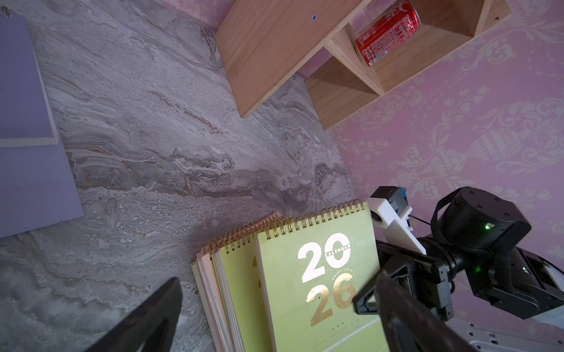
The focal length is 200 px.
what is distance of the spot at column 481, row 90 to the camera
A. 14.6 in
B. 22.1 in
B
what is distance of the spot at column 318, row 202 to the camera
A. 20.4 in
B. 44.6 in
A
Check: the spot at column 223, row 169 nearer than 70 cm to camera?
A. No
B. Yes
B
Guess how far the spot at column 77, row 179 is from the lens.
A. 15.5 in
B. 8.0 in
B
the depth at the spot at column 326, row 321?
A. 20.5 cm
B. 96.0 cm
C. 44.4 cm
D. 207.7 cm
A
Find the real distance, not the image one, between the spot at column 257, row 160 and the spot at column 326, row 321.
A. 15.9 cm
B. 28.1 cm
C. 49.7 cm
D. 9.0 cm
B
